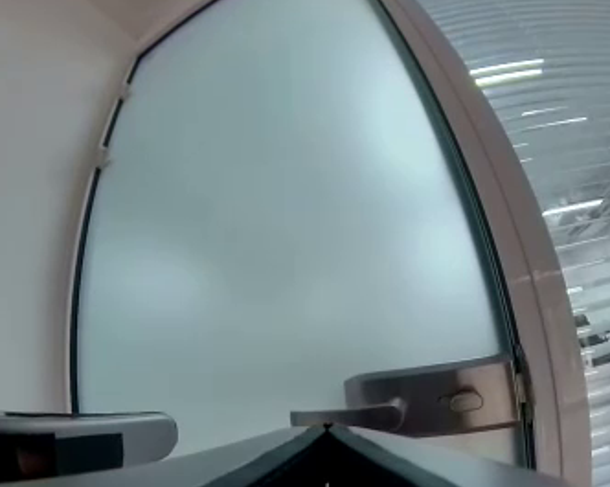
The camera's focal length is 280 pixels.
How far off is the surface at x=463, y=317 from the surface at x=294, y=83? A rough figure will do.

Approximately 46 centimetres.

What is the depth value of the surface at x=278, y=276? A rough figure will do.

About 36 centimetres.

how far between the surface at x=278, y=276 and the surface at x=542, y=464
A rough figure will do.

Somewhere around 37 centimetres.

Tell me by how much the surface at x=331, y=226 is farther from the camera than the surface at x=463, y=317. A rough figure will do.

Just about 10 centimetres.

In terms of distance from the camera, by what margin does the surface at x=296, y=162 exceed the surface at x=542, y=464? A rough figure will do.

Around 26 centimetres deeper.

